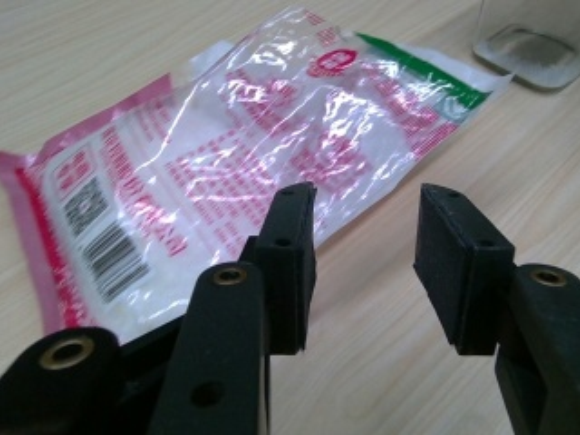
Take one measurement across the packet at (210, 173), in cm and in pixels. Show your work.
Physical span ≈ 21.6 cm
Edge pixels: (30, 264), (430, 63)
Apparent span = √((430 - 30)² + (264 - 63)²) = 448 px
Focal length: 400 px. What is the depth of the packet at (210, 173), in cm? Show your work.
Depth = focal length · physical span / apparent span = 400 · 21.6 / 448 = 19.3 cm
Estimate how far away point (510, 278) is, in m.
0.077
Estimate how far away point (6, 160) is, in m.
0.210
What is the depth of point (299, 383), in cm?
15.8
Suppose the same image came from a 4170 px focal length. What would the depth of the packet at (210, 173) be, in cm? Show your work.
Depth = focal length · physical span / apparent span = 4170 · 21.6 / 448 = 201.1 cm
